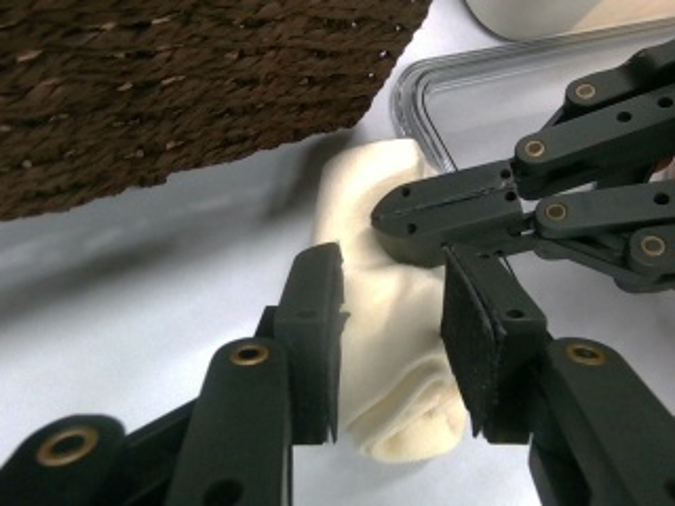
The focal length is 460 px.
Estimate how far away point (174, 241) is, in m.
0.145
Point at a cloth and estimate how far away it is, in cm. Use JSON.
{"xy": [401, 410], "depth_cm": 10.3}
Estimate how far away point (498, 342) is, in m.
0.072
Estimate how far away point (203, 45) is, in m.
0.107
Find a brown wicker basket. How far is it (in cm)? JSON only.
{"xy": [72, 98], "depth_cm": 10.4}
